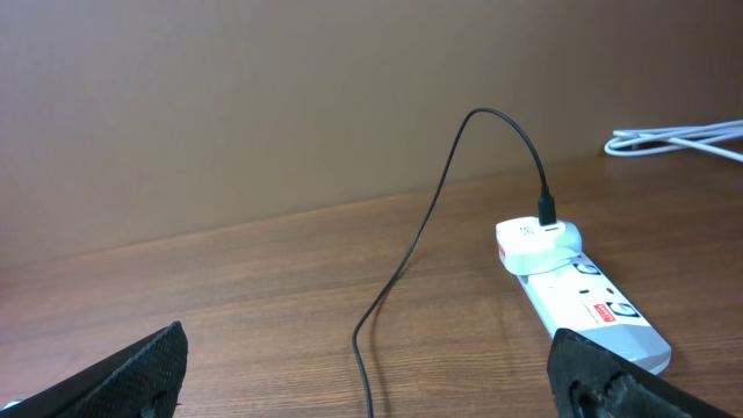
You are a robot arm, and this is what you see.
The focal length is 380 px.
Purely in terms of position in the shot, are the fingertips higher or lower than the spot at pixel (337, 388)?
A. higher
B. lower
A. higher
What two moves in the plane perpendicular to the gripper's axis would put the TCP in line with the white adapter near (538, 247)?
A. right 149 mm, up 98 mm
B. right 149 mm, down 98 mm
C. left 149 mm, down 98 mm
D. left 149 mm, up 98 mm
B. right 149 mm, down 98 mm
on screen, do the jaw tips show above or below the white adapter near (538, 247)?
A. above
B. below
B. below
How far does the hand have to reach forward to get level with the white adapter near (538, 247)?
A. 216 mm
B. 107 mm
A. 216 mm
